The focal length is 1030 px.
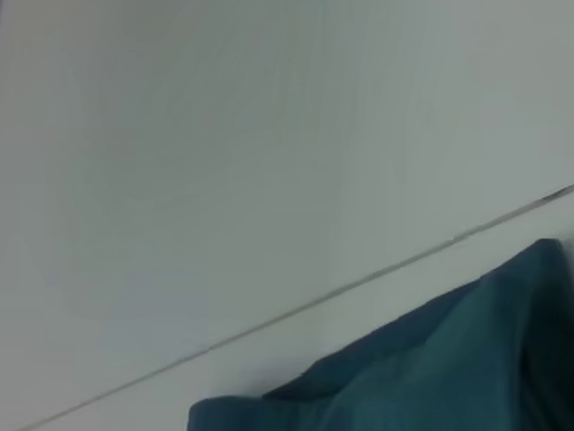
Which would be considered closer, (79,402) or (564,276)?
(564,276)

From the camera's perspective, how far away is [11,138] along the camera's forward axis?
105.9 cm

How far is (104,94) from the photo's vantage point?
0.91 metres

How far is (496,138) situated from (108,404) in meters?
0.35

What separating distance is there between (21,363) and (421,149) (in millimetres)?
454

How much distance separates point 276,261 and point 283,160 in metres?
0.07

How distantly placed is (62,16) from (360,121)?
558 millimetres

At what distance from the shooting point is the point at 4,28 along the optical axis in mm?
1203

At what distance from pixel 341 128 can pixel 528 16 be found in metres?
0.14

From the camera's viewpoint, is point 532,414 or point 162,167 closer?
point 532,414

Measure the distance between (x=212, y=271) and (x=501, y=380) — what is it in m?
0.29

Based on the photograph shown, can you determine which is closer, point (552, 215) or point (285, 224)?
point (552, 215)

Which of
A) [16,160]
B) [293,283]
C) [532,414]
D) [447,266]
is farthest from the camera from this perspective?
[16,160]

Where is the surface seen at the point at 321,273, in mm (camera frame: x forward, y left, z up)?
(581, -19, -33)

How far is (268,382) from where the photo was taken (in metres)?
0.58

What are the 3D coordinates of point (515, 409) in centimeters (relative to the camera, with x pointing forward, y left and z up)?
(40.7, -8.9, -7.6)

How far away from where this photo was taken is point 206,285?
0.67m

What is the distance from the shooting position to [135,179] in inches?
31.69

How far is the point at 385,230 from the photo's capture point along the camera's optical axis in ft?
1.80

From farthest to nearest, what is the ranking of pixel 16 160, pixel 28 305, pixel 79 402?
pixel 16 160
pixel 28 305
pixel 79 402

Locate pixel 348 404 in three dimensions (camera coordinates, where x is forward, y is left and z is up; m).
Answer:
(0.522, -0.031, -0.096)

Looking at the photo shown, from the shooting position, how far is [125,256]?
30.48 inches

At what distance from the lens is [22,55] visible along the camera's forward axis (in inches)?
44.02
